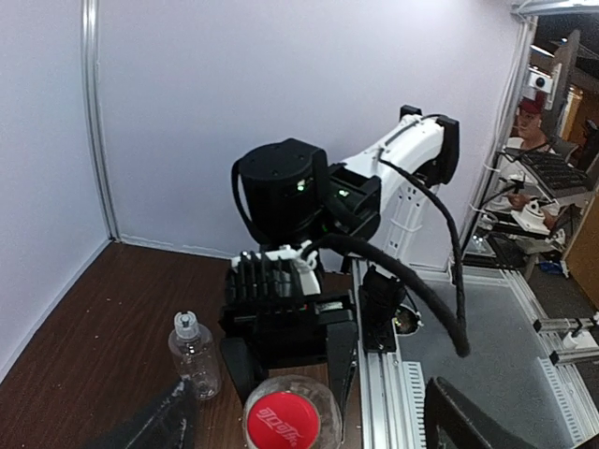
With only leftward moves allowed in the camera's view, which of the wider bottle seen at <190, 340> or the red cap seen at <284, 420> should be moved to close the gap between them?
=> the red cap
Which one, the wider bottle seen at <190, 340> or the red cap seen at <284, 420>, is not the leftmost of the two?
=> the red cap
If the camera turned toward the white cap seen at <185, 322> and badly overshot, from which edge of the view would the white cap seen at <185, 322> leave, left or right?
=> right
If the white cap seen at <185, 322> gets towed away from the middle of the image, which side goes first, right or left?
=> left
